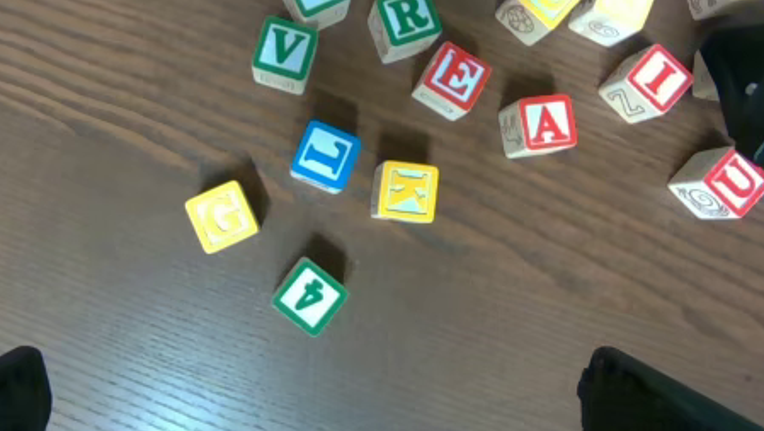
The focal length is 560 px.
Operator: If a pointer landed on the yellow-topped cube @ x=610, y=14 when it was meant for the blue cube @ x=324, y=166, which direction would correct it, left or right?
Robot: left
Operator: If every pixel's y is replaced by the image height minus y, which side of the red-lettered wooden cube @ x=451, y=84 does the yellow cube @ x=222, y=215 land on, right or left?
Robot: left
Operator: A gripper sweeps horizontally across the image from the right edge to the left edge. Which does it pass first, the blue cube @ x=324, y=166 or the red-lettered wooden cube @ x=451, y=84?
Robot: the red-lettered wooden cube
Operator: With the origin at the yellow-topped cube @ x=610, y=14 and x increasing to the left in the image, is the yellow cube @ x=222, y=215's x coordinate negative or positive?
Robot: positive
